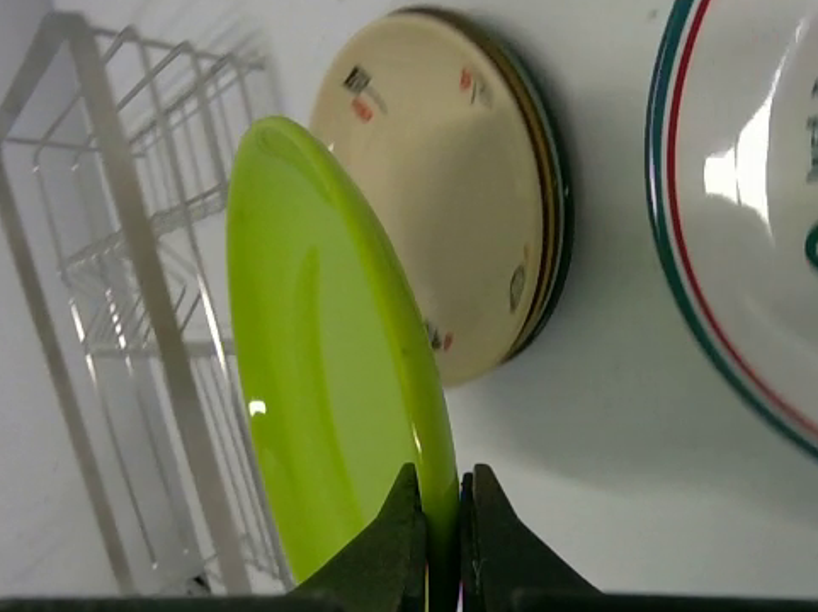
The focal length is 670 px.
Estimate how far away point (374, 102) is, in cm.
29.7
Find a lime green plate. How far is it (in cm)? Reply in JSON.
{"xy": [346, 403], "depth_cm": 21.7}
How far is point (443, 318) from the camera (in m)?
0.30
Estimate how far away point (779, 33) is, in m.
0.18
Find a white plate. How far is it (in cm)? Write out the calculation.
Position in the image: (417, 114)
Edge pixels: (367, 27), (523, 324)
Apparent span = √((523 - 367)² + (324 - 27)²) = 335 px
Real span ≈ 14.0 cm
Depth = focal length · real span / apparent span = 670 · 14.0 / 335 = 28.0 cm
